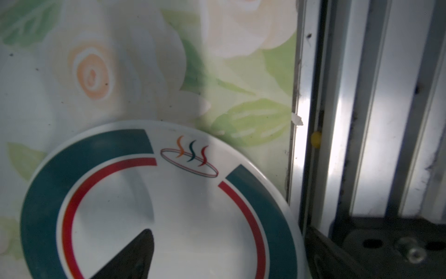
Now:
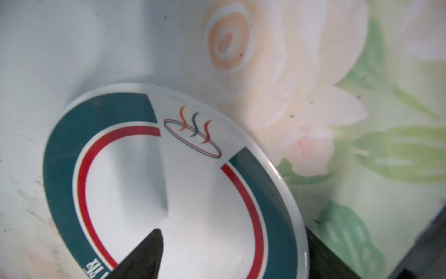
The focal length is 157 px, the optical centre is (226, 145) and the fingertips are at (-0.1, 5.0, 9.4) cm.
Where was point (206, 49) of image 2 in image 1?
[78, 87]
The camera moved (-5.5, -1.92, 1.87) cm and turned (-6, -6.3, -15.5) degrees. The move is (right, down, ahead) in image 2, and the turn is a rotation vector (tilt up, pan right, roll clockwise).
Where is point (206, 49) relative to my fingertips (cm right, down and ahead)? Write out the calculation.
Same point in image 1: (78, 87)
Lens distortion: small
With the camera's turn undone = (78, 87) rotated by (6, 6.3, 15.5) degrees = (122, 39)
Parallax in x = 122 − 206 = -84 px
Pixels from centre = 122 − 226 = -104 px
Depth = (focal length × move right − pixels from centre × move ahead) / parallax = (157 × (-5.5) − (-104) × 1.87) / (-84) = (-863.5 − (-194.48)) / (-84) = -669.02 / (-84) = 8.0 cm
Right of the camera ≈ -1.0 cm
Down from the camera ≈ -4.6 cm
Offset = (right, down, depth) − fingertips = (-1.0, -4.6, 8.0) − (-0.1, 5.0, 9.4) = (-0.9, -9.6, -1.4) cm
Between the fingers? no
